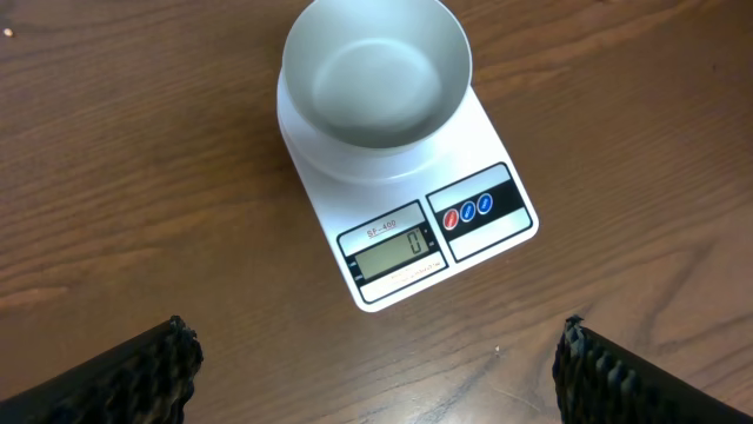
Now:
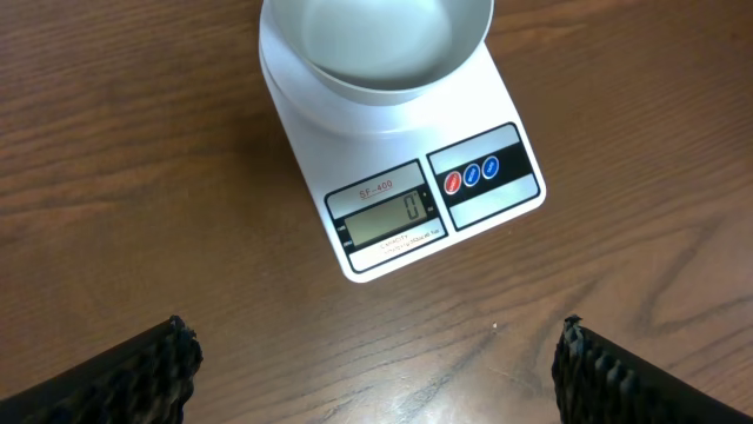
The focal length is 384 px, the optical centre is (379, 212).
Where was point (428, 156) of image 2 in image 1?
[427, 196]
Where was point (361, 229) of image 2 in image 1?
[370, 264]
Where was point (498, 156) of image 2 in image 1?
[491, 193]
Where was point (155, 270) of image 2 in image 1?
[194, 305]
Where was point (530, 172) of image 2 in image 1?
[522, 206]
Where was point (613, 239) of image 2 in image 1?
[608, 264]
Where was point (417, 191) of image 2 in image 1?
[418, 228]
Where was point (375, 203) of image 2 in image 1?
[382, 240]
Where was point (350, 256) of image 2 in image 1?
[360, 288]
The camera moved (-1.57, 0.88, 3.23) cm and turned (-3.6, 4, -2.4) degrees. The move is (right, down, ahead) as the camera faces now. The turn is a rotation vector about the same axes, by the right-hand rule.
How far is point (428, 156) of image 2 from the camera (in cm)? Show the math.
Match in image 1: (427, 196)
Lens distortion: small
Corrected for the turn = (427, 196) rotated by (3.6, -4, 2.4) degrees = (401, 173)
Parallax in x = 401 - 428 = -27 px
Pixels from centre = 401 - 379 = 22 px
Depth = (focal length × move right - pixels from centre × move ahead) / parallax = (384 × (-1.57) - 22 × 3.23) / (-27) = (-602.88 - 71.06) / (-27) = -673.94 / (-27) = 25.0 cm
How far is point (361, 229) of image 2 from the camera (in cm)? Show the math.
Match in image 1: (370, 264)
Lens distortion: small
Corrected for the turn = (370, 264) rotated by (3.6, -4, 2.4) degrees = (342, 239)
Parallax in x = 342 - 361 = -19 px
Pixels from centre = 342 - 379 = -37 px
Depth = (focal length × move right - pixels from centre × move ahead) / parallax = (384 × (-1.57) - (-37) × 3.23) / (-19) = (-602.88 - (-119.51)) / (-19) = -483.37 / (-19) = 25.4 cm
